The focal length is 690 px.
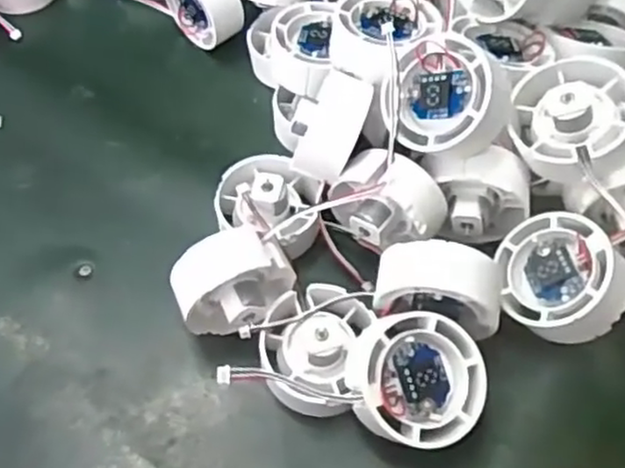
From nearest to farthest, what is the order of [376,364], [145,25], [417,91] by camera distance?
[376,364], [417,91], [145,25]

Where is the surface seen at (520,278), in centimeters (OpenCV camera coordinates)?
(9.6, 2.0, 33.6)

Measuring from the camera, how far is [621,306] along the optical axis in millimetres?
318

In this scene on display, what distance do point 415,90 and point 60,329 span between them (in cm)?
20.9

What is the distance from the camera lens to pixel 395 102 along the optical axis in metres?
0.332

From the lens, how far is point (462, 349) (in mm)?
307

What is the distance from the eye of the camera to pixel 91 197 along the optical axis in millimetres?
382

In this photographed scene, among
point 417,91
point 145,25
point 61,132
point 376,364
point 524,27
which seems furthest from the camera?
point 145,25

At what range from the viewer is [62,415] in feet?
1.042

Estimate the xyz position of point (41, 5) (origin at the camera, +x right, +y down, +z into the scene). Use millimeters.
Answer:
(-192, -162, 466)

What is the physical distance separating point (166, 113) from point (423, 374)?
0.744 feet

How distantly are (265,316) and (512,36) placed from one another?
7.62 inches

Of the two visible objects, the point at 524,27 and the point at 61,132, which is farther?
the point at 61,132

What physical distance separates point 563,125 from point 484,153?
0.036 meters

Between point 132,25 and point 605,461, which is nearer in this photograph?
point 605,461

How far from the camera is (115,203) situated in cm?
38.3

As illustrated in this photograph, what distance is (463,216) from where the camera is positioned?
1.118 feet

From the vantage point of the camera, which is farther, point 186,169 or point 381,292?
point 186,169

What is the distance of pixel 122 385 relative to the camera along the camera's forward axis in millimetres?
328

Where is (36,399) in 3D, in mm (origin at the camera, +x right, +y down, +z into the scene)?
(-130, 77, 322)

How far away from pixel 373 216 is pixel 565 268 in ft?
0.287

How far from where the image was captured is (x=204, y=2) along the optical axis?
409mm
